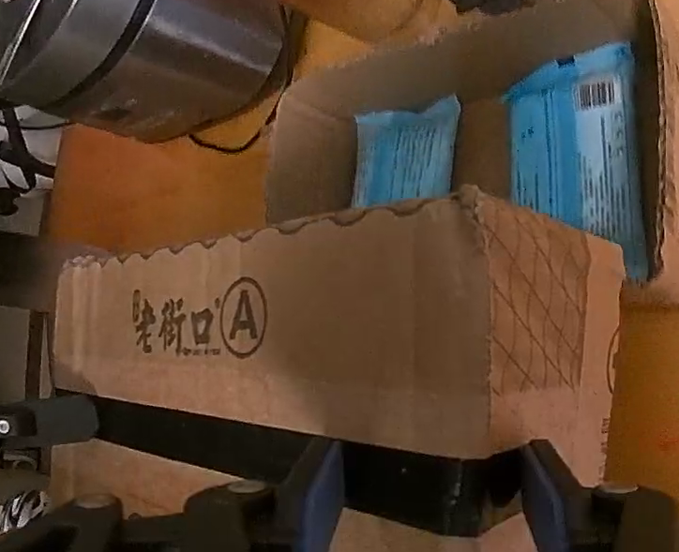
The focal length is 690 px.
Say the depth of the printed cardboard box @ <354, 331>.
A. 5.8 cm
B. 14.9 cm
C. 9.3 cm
B. 14.9 cm
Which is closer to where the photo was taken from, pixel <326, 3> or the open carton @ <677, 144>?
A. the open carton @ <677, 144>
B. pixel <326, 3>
A. the open carton @ <677, 144>
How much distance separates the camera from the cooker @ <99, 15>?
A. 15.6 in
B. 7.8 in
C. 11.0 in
A. 15.6 in
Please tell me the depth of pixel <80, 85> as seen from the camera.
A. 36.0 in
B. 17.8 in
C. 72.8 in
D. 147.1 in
B. 17.8 in
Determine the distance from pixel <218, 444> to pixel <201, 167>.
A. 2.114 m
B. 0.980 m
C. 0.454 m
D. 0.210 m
C. 0.454 m
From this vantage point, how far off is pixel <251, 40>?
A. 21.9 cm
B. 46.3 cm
B. 46.3 cm
